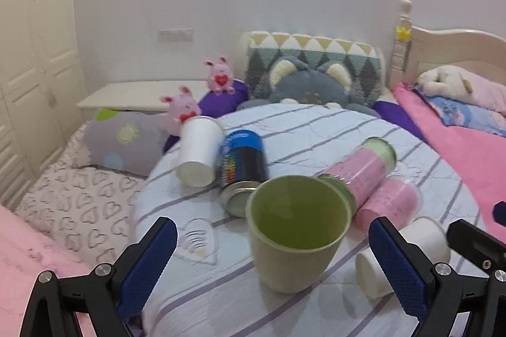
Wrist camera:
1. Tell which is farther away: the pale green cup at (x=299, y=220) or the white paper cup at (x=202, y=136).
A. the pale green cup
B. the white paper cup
B
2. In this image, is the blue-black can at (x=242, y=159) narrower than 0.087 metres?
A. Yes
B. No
A
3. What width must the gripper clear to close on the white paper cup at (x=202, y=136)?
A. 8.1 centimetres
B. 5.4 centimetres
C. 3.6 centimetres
B
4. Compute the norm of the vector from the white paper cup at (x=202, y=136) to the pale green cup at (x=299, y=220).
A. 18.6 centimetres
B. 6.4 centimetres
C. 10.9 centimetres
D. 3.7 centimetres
A
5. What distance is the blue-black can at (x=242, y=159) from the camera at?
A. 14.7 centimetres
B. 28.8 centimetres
B
